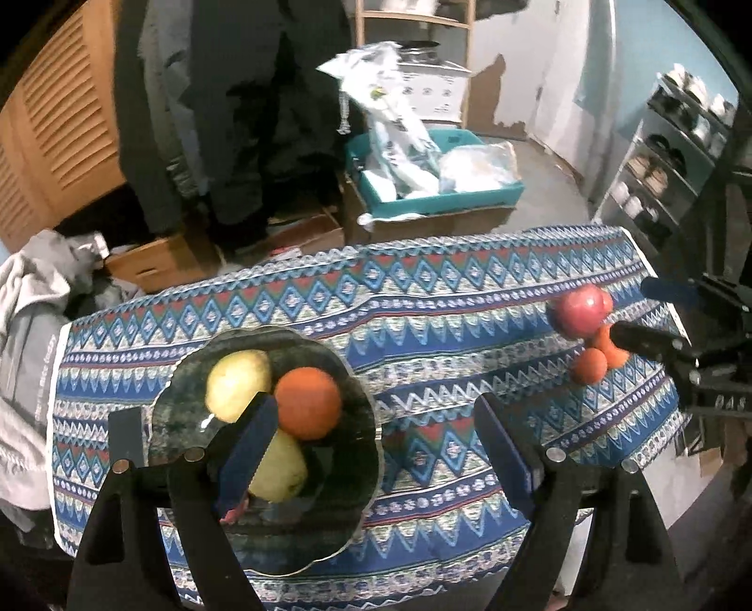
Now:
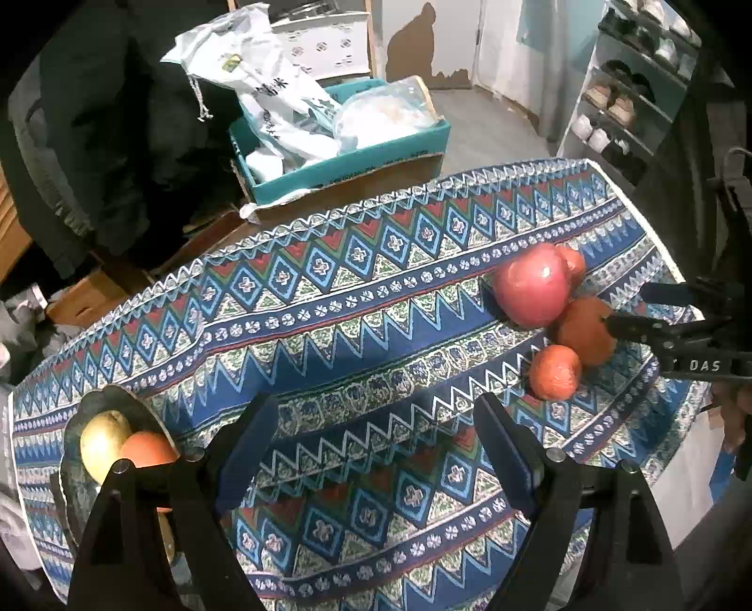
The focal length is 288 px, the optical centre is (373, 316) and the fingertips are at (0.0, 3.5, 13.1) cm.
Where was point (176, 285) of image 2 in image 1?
[328, 262]
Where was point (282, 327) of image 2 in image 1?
[427, 308]
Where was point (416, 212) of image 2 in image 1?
[511, 251]
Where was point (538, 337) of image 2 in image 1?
[579, 346]
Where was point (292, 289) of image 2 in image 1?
[432, 285]
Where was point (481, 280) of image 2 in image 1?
[547, 304]
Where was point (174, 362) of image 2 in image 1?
[324, 321]
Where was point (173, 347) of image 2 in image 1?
[323, 309]
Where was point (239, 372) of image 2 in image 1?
[400, 333]
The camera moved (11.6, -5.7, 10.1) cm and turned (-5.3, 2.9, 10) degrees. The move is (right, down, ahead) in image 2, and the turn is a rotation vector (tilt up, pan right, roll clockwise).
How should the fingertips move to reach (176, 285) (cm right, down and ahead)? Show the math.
In image 1: (328, 262)
Lens distortion: too large to triangulate
Depth by eye ~ 24.9 cm
Right of the camera ~ -20.6 cm
Down from the camera ~ -3.2 cm
Offset = (right, down, depth) - fingertips = (-20.6, -3.2, 24.9) - (0.0, 3.5, 13.1) = (-20.6, -6.7, 11.8) cm
Between the fingers? no
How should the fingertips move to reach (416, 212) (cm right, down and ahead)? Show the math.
In image 1: (511, 251)
Lens distortion: too large to triangulate
Depth by eye ~ 27.1 cm
Right of the camera ~ 4.2 cm
Down from the camera ~ -10.4 cm
Offset = (right, down, depth) - fingertips = (4.2, -10.4, 27.1) - (0.0, 3.5, 13.1) = (4.2, -13.9, 14.0) cm
Between the fingers? no
